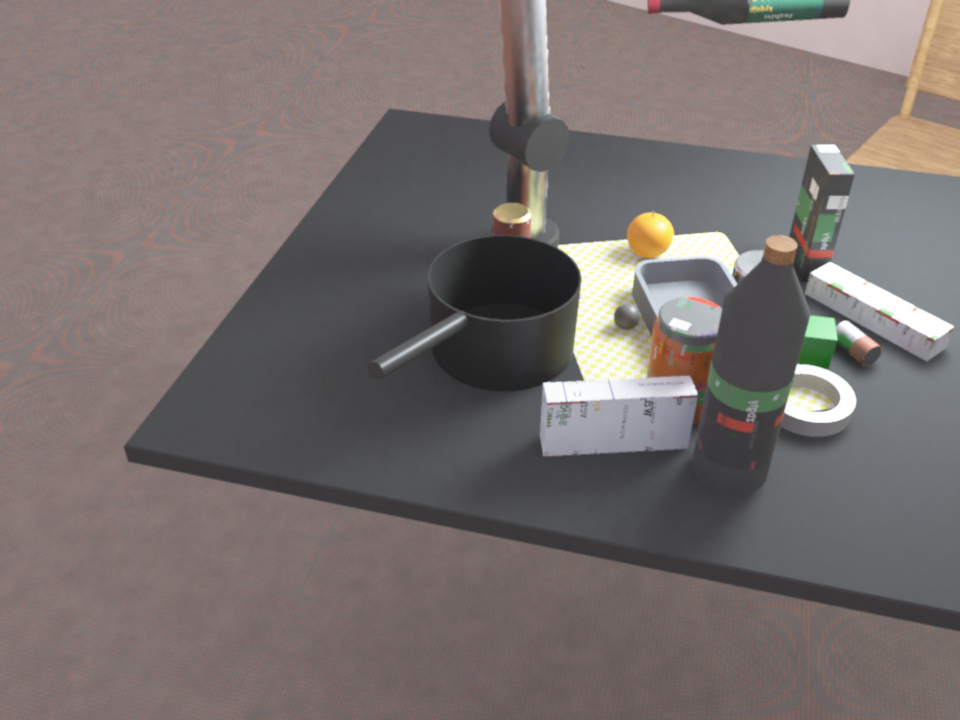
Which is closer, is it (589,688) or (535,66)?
(535,66)

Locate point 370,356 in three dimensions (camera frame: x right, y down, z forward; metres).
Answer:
(-0.148, -0.005, 1.323)

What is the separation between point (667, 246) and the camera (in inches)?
58.57

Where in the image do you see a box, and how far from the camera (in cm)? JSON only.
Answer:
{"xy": [820, 208], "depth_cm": 139.1}

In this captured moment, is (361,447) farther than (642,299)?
No

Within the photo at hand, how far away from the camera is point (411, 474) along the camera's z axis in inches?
45.31

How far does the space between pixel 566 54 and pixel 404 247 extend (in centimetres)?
308.2

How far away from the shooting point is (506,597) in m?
2.042

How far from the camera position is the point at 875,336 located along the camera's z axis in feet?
4.478

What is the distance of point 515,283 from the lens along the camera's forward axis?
54.76 inches

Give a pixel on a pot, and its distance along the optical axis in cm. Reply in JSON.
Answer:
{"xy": [498, 293], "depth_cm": 140.3}

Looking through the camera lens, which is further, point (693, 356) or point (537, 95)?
point (537, 95)

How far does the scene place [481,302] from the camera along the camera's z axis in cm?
140.7

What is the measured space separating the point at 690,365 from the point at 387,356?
35.5 centimetres

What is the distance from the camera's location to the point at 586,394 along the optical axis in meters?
1.132

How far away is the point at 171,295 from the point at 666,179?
170.3 centimetres

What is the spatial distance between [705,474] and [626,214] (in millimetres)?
613

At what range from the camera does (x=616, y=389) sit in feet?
3.739

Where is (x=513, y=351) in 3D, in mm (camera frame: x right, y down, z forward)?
(42, -11, 1225)
